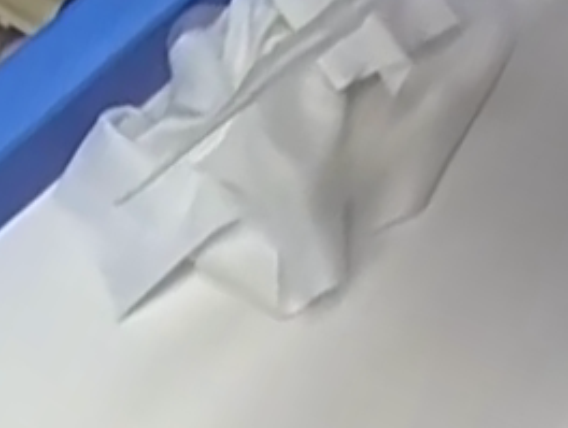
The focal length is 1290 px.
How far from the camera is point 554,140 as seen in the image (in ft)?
1.03

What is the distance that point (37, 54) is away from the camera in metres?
0.30

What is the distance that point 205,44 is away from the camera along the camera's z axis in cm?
30.8

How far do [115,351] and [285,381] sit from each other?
0.04m

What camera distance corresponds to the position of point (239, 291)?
308 millimetres

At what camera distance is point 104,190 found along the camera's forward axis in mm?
305

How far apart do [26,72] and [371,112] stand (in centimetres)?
8.4

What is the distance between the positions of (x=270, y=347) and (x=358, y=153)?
0.169 feet

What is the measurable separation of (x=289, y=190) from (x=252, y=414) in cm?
5.5

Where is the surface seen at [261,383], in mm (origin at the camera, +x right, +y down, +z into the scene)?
(-5, 40, 309)

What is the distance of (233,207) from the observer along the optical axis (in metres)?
0.30

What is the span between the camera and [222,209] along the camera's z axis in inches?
11.73

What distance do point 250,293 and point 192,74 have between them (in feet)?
0.18

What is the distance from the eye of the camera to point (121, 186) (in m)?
0.30

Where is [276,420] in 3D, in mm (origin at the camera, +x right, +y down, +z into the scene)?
(-2, 48, 308)

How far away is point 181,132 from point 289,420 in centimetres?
7.2

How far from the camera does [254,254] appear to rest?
30.5 centimetres

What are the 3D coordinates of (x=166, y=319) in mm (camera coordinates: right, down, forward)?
(-28, 25, 308)
